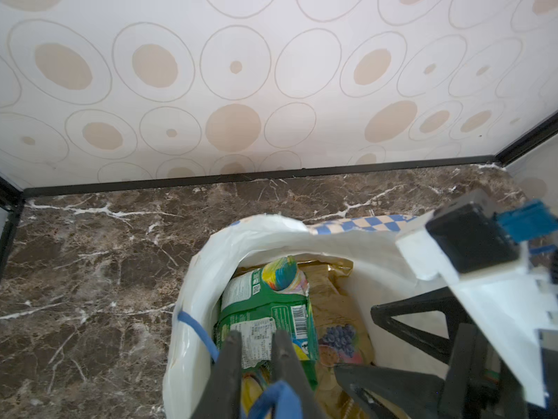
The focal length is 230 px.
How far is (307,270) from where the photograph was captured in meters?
0.374

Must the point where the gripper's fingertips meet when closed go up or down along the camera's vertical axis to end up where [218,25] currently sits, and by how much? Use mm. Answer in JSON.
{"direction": "up", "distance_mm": 268}

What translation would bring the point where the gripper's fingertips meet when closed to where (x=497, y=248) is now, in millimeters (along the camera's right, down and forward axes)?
(109, -34, 23)

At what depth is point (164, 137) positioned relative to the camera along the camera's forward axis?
0.405 m

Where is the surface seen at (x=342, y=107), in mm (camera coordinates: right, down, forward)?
(117, -181, 458)

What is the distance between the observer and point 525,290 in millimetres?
117

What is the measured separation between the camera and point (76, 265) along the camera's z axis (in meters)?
0.357

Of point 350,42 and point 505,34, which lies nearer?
point 350,42

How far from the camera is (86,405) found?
0.943 ft

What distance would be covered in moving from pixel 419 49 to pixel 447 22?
0.132 feet

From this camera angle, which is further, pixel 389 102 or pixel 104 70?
pixel 389 102

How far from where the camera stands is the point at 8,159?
0.353m

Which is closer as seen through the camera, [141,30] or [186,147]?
[141,30]

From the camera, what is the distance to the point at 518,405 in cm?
12.0

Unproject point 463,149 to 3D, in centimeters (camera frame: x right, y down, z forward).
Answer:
(48.7, -14.8, 67.8)

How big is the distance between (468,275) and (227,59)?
0.346m

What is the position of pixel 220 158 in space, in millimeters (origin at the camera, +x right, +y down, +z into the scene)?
(-126, -101, 484)

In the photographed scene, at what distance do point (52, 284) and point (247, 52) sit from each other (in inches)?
17.67

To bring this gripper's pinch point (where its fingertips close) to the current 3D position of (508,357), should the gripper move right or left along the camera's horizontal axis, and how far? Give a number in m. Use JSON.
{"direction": "right", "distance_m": 0.122}

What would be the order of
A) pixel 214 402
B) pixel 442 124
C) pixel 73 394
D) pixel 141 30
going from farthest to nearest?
pixel 442 124, pixel 73 394, pixel 141 30, pixel 214 402

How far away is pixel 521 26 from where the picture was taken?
0.403 meters

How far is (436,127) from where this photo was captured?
576 mm

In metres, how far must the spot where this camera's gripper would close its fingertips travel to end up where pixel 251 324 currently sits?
0.202

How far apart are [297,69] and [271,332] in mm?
351

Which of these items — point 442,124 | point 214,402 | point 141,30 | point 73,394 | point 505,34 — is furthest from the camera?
point 442,124

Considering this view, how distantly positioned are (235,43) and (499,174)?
0.727 metres

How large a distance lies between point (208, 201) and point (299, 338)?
29.9cm
